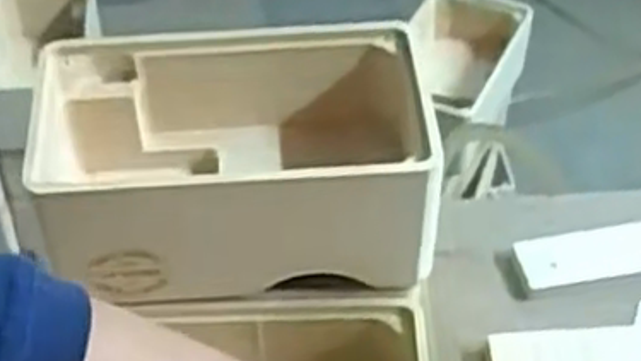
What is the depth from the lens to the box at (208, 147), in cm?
36.3
